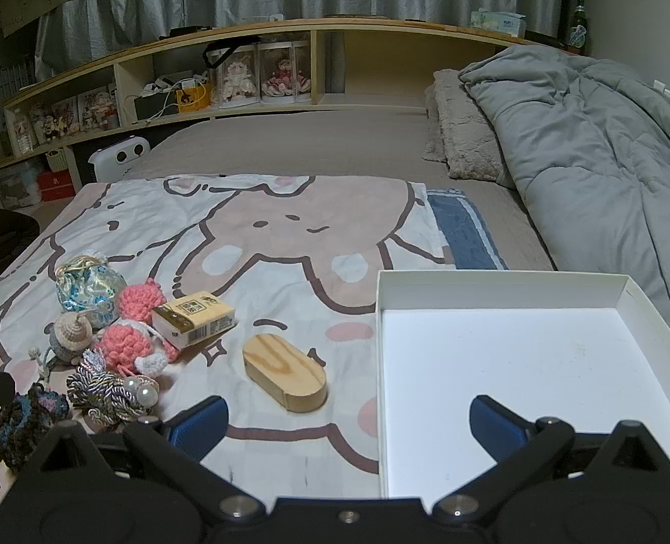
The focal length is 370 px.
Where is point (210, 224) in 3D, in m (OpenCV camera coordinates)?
(-0.192, -0.075, 0.552)

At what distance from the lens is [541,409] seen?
0.908 ft

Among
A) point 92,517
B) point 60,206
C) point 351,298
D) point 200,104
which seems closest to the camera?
point 92,517

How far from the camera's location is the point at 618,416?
256 millimetres

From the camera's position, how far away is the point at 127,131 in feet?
3.847

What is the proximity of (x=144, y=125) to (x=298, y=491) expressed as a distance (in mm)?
1318

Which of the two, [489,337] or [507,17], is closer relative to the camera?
[489,337]

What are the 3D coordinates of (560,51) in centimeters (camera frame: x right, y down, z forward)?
(58.8, -61.1, 73.6)

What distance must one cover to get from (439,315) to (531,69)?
64.9cm

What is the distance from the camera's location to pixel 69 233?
54.7 centimetres

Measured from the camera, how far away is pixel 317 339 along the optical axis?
372mm

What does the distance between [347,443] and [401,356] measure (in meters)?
0.104

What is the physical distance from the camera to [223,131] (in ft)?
3.270

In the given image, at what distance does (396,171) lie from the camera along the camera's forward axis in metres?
0.769

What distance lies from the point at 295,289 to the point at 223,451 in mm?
209

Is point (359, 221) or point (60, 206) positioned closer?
point (359, 221)

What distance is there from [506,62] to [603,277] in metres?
0.573

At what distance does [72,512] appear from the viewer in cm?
4.1

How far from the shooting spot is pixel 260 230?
538mm

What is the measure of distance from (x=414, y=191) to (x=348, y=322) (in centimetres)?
31.5

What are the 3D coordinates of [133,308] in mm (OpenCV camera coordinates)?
(-211, 34, 350)

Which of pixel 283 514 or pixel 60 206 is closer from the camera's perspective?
pixel 283 514

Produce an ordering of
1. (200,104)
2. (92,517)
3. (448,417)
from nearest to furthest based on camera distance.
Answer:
(92,517) < (448,417) < (200,104)
